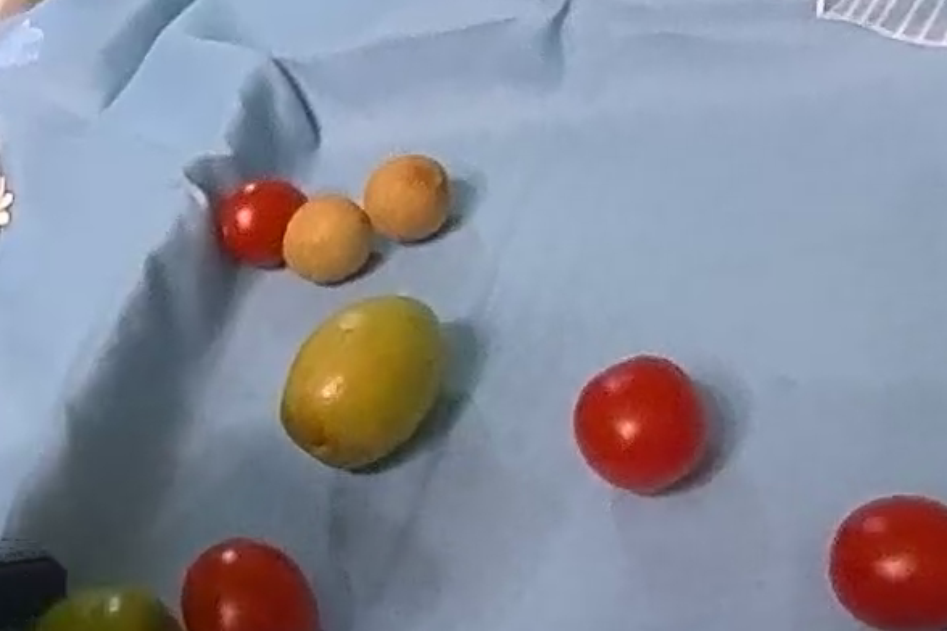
- lens-to-blue floral cloth distance: 261 mm
- the yellow-green fruit at (361, 387) grip opening: 34 mm
- nearer of the yellow fruit at (406, 190) and the yellow-green fruit at (361, 387): The yellow-green fruit
- the blue floral cloth at (835, 53) / the yellow fruit at (406, 190) distance: 137 mm
